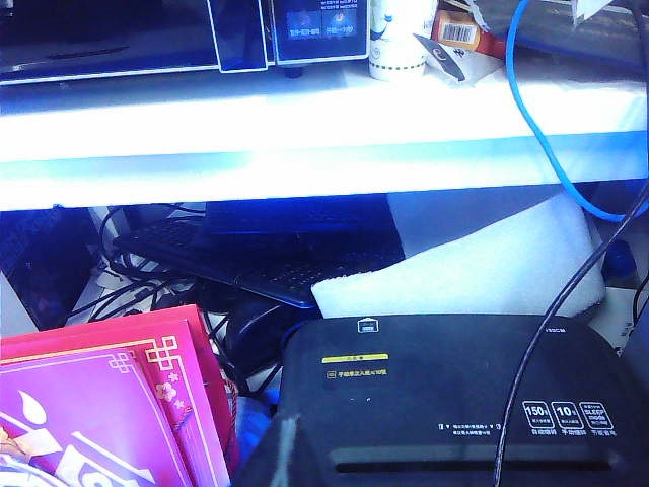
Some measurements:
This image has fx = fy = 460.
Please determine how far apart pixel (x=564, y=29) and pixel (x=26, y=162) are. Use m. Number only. 0.476
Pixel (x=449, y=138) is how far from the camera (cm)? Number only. 39.5
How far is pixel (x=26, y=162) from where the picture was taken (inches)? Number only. 16.5
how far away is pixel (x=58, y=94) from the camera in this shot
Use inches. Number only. 16.3
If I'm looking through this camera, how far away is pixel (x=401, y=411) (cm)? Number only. 41.4
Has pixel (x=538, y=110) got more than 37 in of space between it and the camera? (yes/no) no
